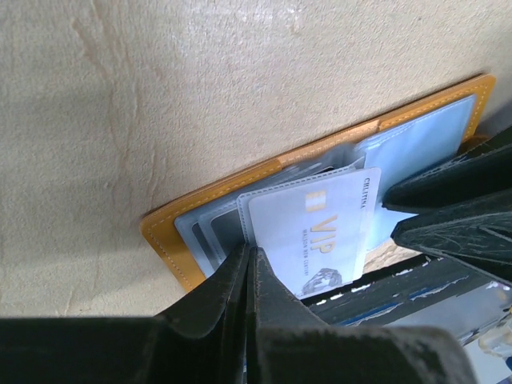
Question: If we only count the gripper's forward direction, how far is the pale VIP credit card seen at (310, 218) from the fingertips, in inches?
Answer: Around 0.5 in forward.

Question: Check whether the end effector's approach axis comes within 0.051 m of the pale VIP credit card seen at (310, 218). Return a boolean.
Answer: true

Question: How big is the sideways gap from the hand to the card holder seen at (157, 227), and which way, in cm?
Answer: Maybe 3.3 cm to the left.

